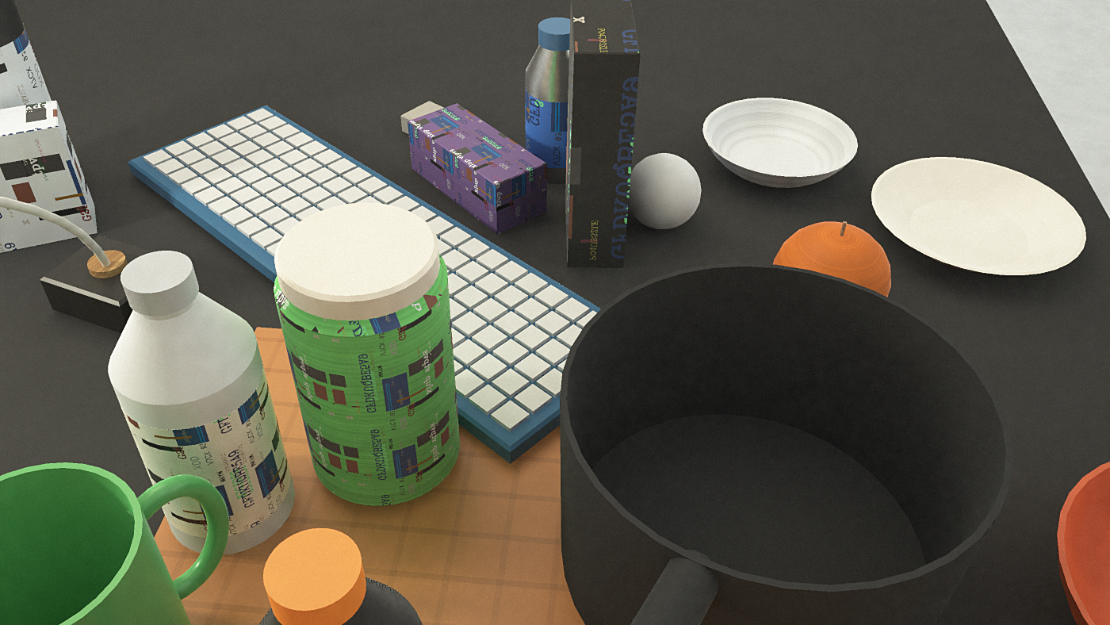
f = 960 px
Along the viewing direction, how far away is the plate @ <978, 216>? Use millimetres. A rough figure will do. Tell me briefly.
Answer: Somewhere near 744 millimetres.
Compute the depth of the bottle @ <200, 402> in camera coordinates. Use millimetres. A rough figure will do. Answer in a sentence.
Answer: It's about 431 millimetres away.
Along the viewing direction, how far away is the mug @ <89, 543>? Use millimetres. A rough figure will do. Answer in a sentence.
Answer: The depth is 440 millimetres.
Given the box @ <478, 167> and pixel <336, 462>, return the one farther from the camera. Tell me briefly.
Answer: the box @ <478, 167>
Find the depth of pixel <1066, 484>. Use millimetres. A rough figure will do. Answer in a sentence.
Answer: It's roughly 549 millimetres from the lens.
